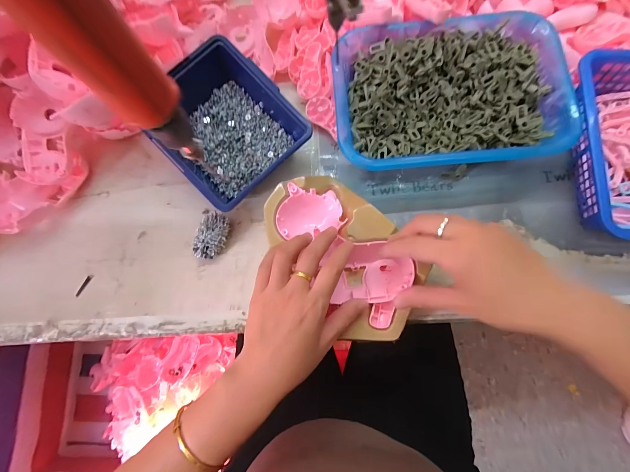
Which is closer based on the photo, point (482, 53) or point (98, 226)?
point (482, 53)

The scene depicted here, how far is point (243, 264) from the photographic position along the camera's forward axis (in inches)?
13.94

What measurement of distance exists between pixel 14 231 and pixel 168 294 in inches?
7.76

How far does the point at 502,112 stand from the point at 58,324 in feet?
1.970

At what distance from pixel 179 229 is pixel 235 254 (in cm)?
8.3

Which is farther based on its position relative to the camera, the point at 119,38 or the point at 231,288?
the point at 231,288

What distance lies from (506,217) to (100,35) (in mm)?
393

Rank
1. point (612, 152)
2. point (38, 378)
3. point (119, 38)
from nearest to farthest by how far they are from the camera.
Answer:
1. point (119, 38)
2. point (612, 152)
3. point (38, 378)

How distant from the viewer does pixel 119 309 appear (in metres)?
0.347

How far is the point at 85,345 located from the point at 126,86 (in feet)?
3.984

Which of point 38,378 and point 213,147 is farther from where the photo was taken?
point 38,378

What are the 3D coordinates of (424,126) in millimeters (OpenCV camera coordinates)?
(134, -135, 346)

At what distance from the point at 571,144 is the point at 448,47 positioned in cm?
16.9

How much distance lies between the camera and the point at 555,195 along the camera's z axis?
0.341 meters

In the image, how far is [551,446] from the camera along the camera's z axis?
87.6cm

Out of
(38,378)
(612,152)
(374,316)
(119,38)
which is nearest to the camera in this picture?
(119,38)

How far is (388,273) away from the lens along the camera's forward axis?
0.305 meters

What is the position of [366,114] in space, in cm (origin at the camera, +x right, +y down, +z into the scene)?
(6.2, -14.5, 33.8)

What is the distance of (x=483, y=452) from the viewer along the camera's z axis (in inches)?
34.92

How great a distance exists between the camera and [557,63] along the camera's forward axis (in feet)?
1.026

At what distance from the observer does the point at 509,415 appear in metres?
0.903

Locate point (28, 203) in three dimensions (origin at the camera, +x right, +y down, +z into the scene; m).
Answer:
(-0.379, -0.043, 0.373)

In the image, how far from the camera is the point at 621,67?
316 millimetres
